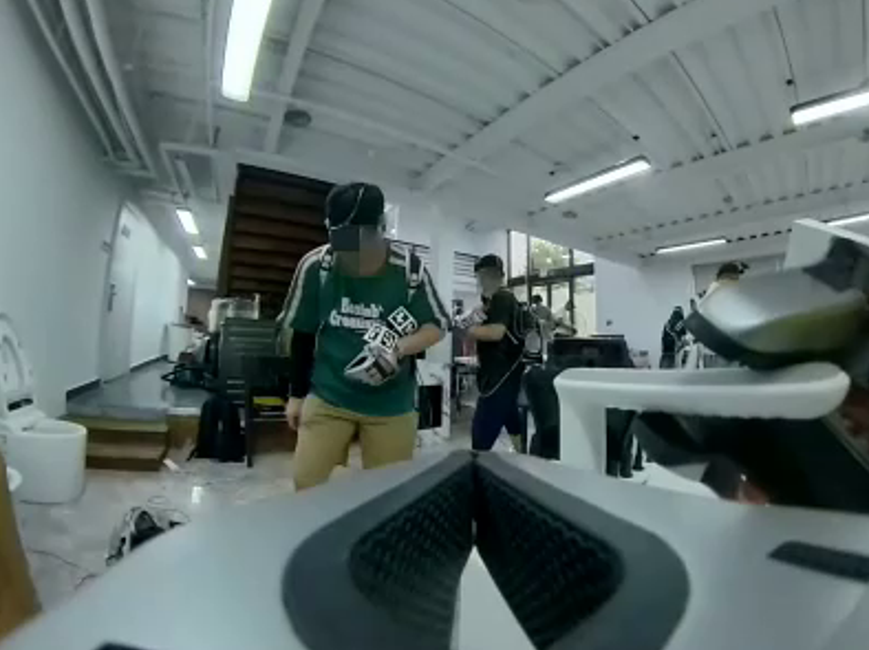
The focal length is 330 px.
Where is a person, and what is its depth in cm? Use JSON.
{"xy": [351, 336], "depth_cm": 111.3}
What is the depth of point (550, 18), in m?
1.60
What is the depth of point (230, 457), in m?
2.11
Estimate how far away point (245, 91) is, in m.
1.67
